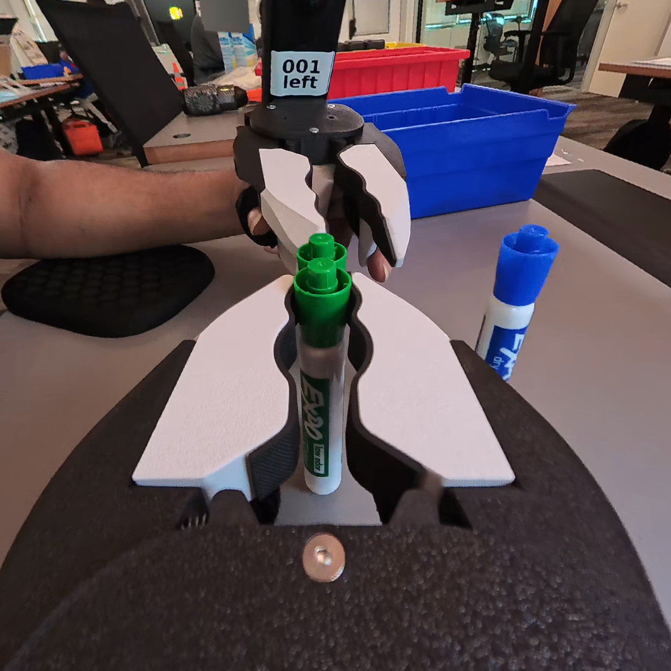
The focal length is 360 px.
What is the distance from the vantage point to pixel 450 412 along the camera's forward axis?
0.256 feet

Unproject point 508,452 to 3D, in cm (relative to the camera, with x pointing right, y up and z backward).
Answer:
(3.2, -2.1, -7.1)

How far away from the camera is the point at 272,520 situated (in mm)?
178

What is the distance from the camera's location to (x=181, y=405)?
78 mm

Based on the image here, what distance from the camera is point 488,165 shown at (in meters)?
0.381

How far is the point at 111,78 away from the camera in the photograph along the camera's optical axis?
85.3 centimetres

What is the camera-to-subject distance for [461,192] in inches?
15.75

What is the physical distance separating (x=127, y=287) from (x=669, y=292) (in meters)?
0.438

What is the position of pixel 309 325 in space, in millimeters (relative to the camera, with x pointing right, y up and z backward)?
(-9, 4, -120)

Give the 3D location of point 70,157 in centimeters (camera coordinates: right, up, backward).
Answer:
(-288.1, 195.1, -368.4)

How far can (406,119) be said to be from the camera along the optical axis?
1.682ft

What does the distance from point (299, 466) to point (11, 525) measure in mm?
142

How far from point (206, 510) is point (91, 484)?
0.065ft

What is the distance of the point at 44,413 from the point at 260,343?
0.722 feet

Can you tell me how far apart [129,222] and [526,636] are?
37.0cm

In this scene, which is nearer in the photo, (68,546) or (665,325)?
(68,546)

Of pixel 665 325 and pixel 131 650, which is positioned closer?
pixel 131 650

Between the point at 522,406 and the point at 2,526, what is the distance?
0.786 ft

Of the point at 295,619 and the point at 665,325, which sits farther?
the point at 665,325

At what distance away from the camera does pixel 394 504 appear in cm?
7.7

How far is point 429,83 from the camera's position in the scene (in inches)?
27.46
